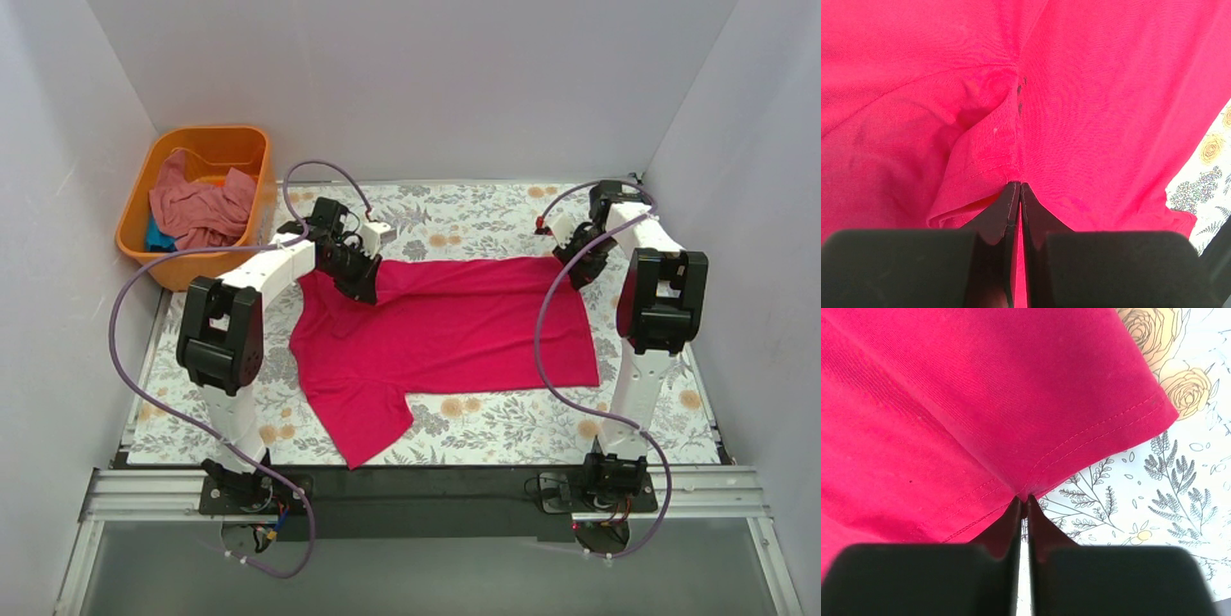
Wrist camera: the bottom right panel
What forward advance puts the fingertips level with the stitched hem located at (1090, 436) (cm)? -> 1.9
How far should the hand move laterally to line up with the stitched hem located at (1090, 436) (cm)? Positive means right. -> 3.6
